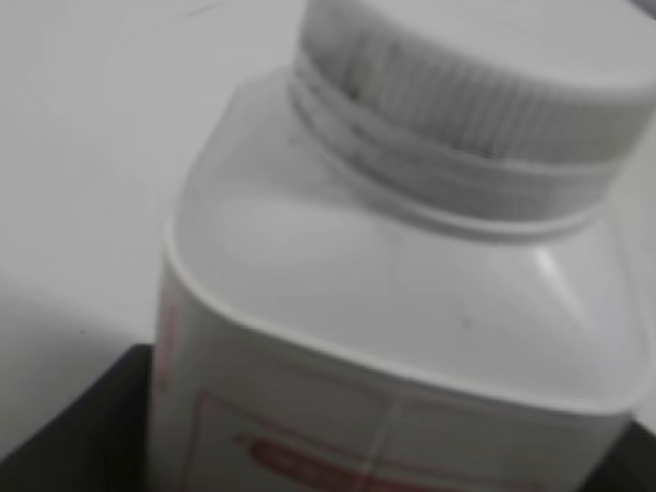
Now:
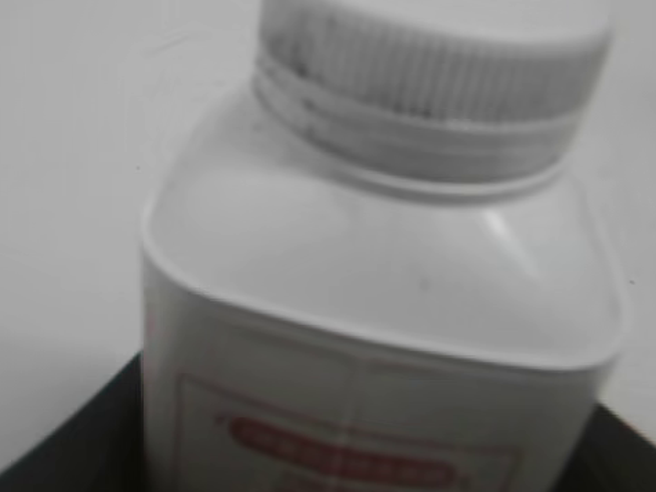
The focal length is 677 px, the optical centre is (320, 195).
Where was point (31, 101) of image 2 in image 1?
[60, 62]
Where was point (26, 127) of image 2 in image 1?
[61, 99]
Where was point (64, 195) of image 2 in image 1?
[121, 204]
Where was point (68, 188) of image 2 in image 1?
[125, 195]
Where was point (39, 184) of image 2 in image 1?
[90, 184]
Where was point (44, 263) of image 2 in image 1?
[116, 301]
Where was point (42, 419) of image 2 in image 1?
out of view
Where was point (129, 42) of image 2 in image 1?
out of view
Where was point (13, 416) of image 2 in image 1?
out of view
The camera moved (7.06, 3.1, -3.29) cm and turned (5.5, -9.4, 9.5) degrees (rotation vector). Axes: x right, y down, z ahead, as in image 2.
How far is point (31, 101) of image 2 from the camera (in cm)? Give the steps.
Same point in image 1: (60, 62)
Lens distortion: small
Without the rotation = (60, 62) rotated by (-5.5, 9.4, -9.5) degrees = (171, 166)
Shift in x = 171 - 31 = 140 px
Pixels from centre = 171 - 320 = -149 px
Depth = (focal length · move right - pixels from centre · move ahead) / shift = (677 · 7.06 - (-149) · (-3.29)) / 140 = (4779.62 - 490.21) / 140 = 4289.41 / 140 = 30.6 cm
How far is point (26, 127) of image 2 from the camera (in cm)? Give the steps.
Same point in image 1: (61, 99)
Lens distortion: small
Without the rotation = (61, 99) rotated by (-5.5, 9.4, -9.5) degrees = (176, 200)
Shift in x = 176 - 26 = 150 px
Pixels from centre = 176 - 320 = -144 px
Depth = (focal length · move right - pixels from centre · move ahead) / shift = (677 · 7.06 - (-144) · (-3.29)) / 150 = (4779.62 - 473.76) / 150 = 4305.86 / 150 = 28.7 cm
